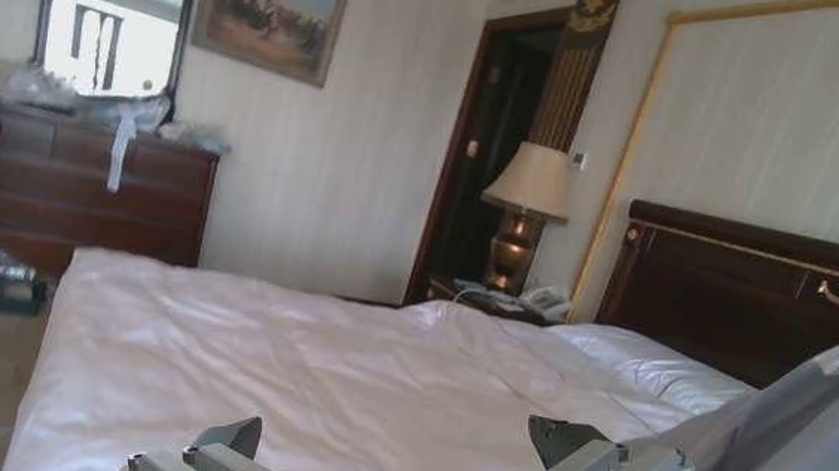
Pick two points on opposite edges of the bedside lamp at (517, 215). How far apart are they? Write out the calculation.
Actual size ≈ 63.9 cm
Opposite edges: (488, 264), (558, 150)
Size in pixels = √((558 - 488)² + (264 - 150)²) = 134 px
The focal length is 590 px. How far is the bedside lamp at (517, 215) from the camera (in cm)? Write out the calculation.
Depth = focal length × actual size / size in pixels = 590 × 63.9 / 134 = 281.4 cm
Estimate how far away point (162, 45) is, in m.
3.201
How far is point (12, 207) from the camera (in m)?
2.776
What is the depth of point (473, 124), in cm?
397.1
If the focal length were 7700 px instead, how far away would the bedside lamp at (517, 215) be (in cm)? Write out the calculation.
Depth = focal length × actual size / size in pixels = 7700 × 63.9 / 134 = 3671.9 cm
